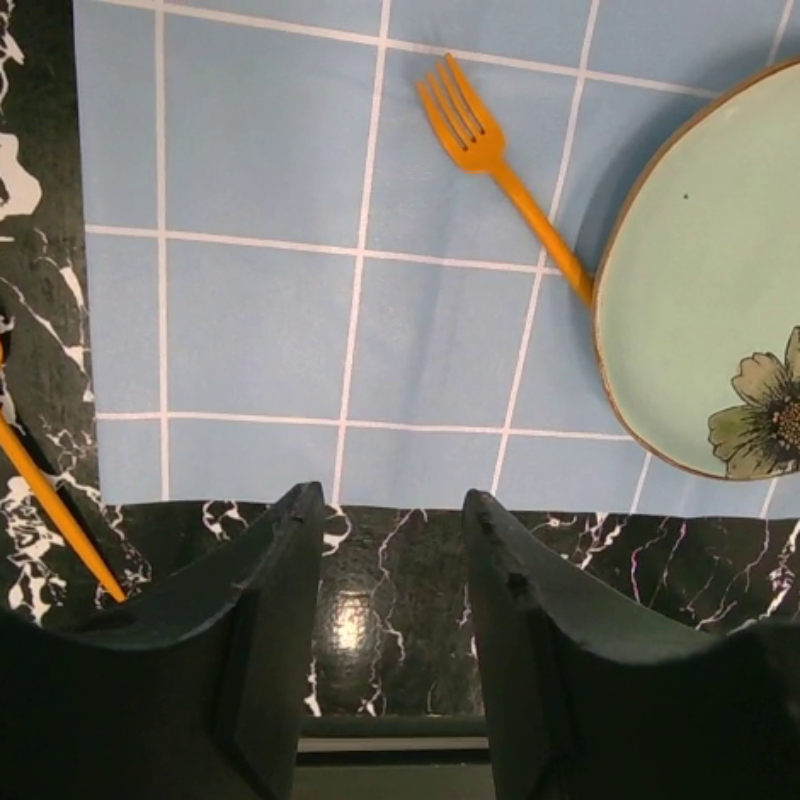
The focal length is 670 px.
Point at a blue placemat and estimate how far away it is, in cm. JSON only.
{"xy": [329, 307], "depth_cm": 29.6}
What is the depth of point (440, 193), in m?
0.282
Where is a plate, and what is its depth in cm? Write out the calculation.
Location: (768, 307)
Endpoints: (769, 70), (769, 477)
Size in pixels = 477 - 70 = 407 px
Physical size: about 19.4 cm
Distance from the camera = focal length * physical size / size in pixels = 670 * 19.4 / 407 = 31.9 cm
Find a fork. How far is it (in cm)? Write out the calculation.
Location: (470, 135)
Endpoints: (429, 73), (575, 292)
Size in pixels = sqrt((575 - 429)^2 + (292 - 73)^2) = 263 px
Physical size: about 11.5 cm
Distance from the camera = focal length * physical size / size in pixels = 670 * 11.5 / 263 = 29.3 cm
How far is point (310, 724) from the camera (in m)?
0.405
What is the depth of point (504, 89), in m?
0.269
